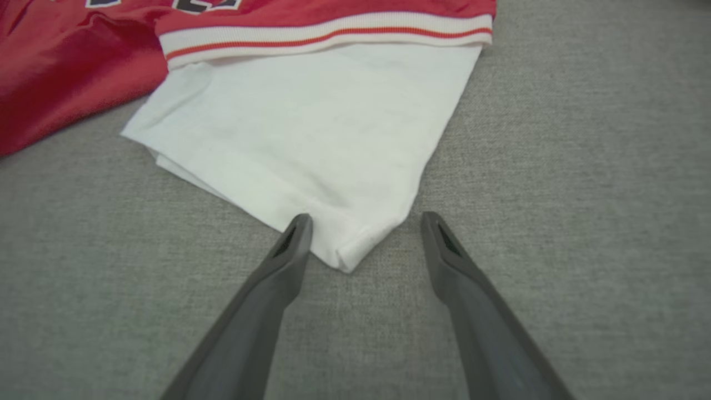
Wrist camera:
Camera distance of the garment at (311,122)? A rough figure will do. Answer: about 12 cm
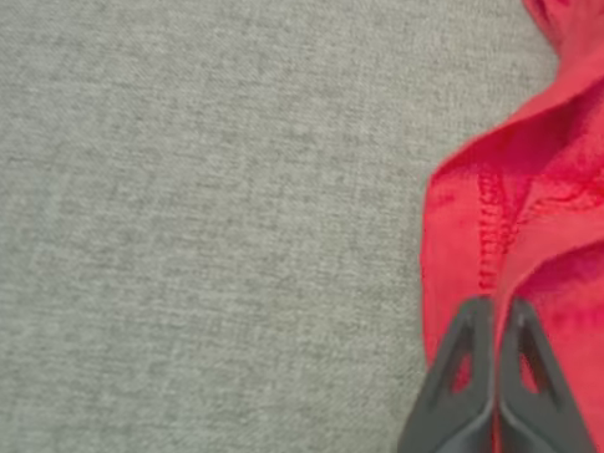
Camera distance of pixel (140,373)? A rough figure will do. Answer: about 12 cm
